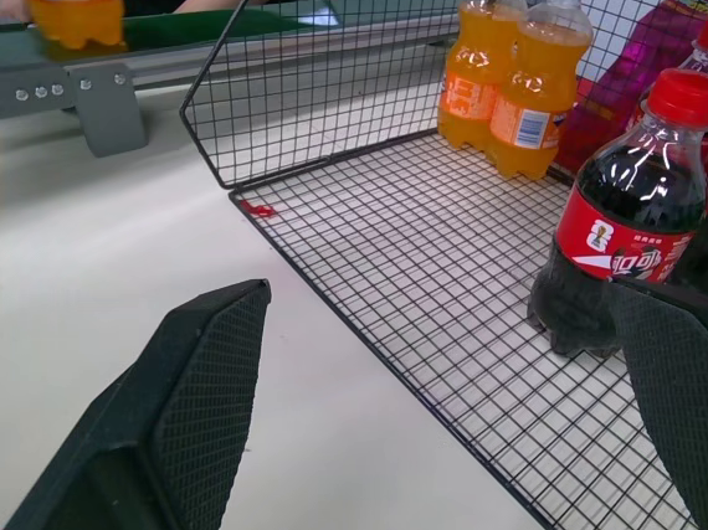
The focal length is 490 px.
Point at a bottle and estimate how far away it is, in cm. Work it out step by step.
Pixel: (636, 206)
Endpoints: (575, 181), (686, 244)
Size in the image = √((686 − 575)² + (244 − 181)²) = 128 px
Physical size ≈ 6.2 cm
Depth = focal length × physical size / size in the image = 490 × 6.2 / 128 = 23.7 cm
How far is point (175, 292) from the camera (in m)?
0.299
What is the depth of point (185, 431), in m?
0.064
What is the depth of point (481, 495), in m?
0.224
